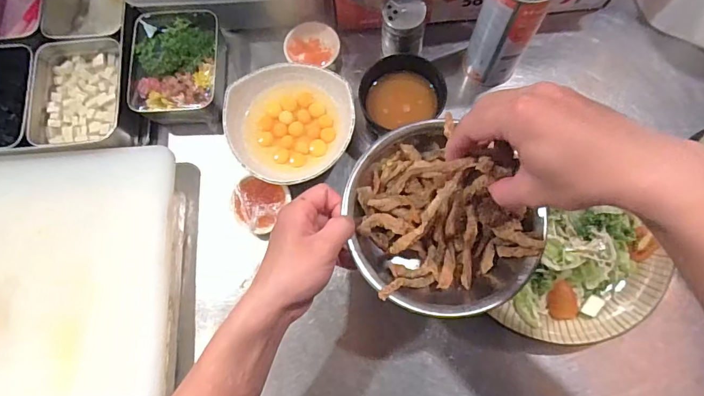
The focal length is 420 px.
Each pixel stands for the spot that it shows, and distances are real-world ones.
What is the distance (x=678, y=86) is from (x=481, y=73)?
0.245m

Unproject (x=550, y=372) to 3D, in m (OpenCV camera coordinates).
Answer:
(0.215, 0.190, 0.460)

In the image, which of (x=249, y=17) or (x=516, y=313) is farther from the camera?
(x=249, y=17)

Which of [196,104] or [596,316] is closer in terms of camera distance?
[596,316]

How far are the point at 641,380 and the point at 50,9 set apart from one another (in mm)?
832

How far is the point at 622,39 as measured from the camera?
0.543m

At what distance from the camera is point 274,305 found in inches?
12.70

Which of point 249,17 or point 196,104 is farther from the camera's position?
point 249,17

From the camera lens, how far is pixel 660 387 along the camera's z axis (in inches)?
17.52

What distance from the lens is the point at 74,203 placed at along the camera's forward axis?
482 mm

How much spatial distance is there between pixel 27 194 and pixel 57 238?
0.206ft

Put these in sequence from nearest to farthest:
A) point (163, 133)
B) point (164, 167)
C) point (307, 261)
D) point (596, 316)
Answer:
point (307, 261) < point (596, 316) < point (164, 167) < point (163, 133)

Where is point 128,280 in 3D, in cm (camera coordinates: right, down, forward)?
(-24.5, 9.1, 46.5)

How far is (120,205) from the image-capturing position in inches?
18.86

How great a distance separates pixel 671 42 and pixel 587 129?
0.421 meters

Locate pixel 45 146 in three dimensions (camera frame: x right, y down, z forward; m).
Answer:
(-0.347, -0.059, 0.481)

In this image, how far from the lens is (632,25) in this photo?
0.544 meters

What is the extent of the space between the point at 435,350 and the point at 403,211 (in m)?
0.186

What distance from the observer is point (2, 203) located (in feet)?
1.560

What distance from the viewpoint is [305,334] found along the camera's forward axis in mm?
477

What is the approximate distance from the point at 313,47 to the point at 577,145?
1.316ft

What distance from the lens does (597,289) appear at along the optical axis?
0.446 metres

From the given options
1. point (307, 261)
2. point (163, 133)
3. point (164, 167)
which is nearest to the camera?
point (307, 261)
